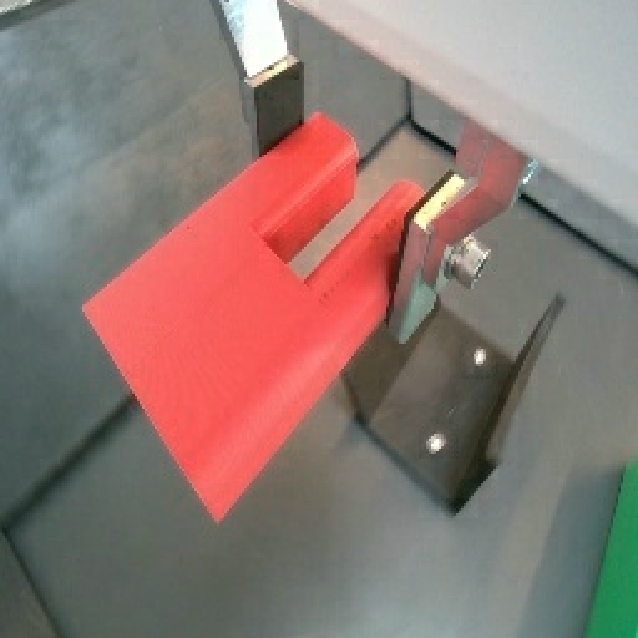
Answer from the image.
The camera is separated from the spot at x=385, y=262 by 13.4 cm.
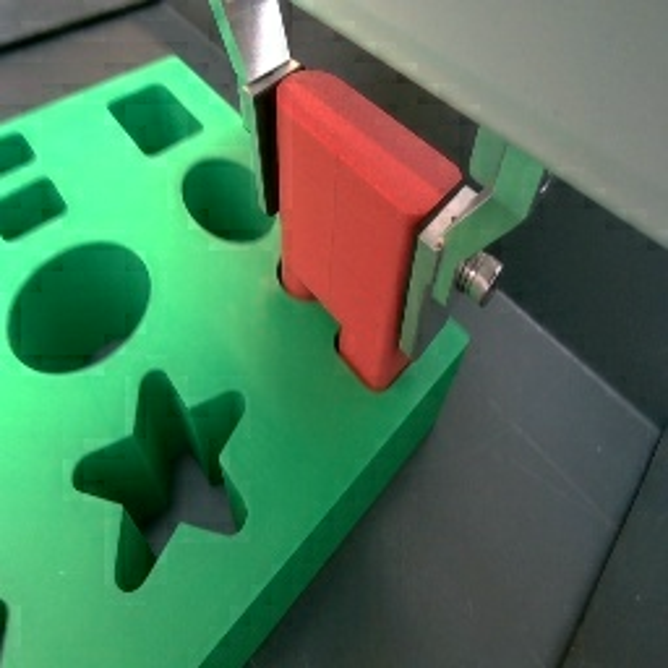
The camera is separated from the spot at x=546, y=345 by 23.2 cm.
